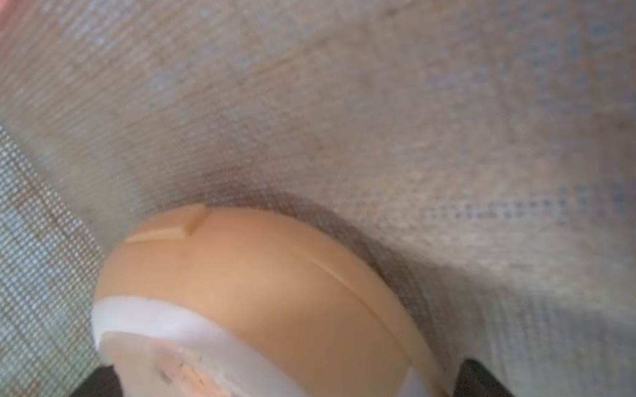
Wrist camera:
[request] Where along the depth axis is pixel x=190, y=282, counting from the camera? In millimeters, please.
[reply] 89
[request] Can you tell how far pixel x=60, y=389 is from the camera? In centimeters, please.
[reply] 17.8
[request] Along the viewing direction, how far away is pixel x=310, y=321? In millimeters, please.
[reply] 87
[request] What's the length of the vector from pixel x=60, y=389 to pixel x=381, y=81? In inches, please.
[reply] 7.4
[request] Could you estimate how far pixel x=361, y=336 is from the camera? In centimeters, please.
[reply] 8.9
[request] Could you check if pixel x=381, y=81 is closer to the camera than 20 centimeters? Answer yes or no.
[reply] Yes
